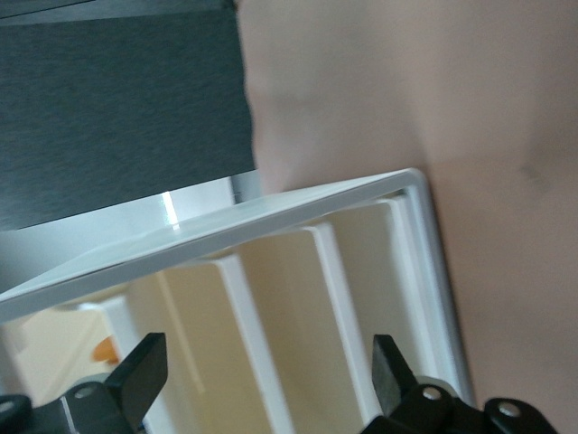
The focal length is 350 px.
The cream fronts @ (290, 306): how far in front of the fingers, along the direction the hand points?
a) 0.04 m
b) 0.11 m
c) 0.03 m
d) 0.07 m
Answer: b)
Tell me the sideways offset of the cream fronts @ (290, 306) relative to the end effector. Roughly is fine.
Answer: Right 0.01 m
